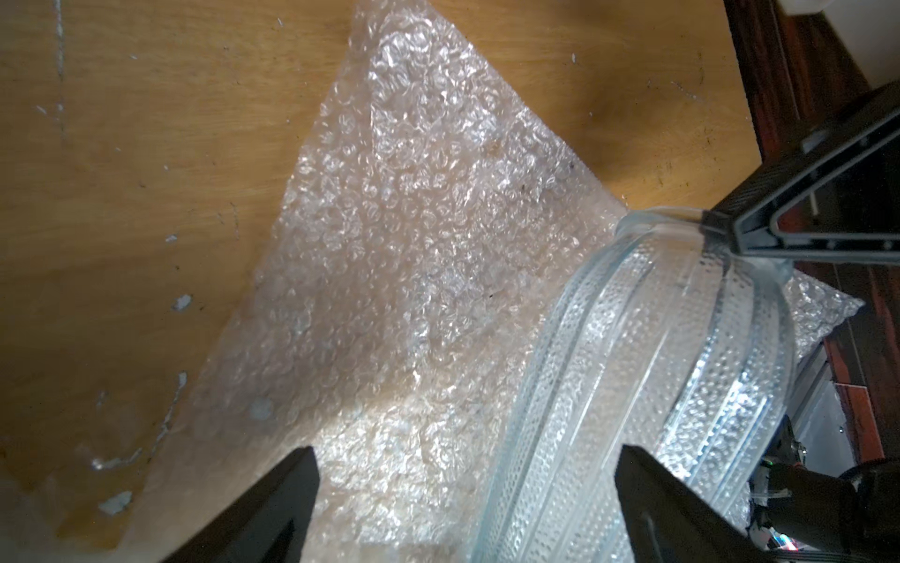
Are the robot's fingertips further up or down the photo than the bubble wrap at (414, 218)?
Down
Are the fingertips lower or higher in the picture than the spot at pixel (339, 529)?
Higher
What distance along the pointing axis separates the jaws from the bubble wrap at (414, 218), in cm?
11.3 centimeters
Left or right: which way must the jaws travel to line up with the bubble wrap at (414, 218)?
Left
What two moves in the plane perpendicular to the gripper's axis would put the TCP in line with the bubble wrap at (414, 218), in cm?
Left by 2.4 centimeters, up by 3.7 centimeters
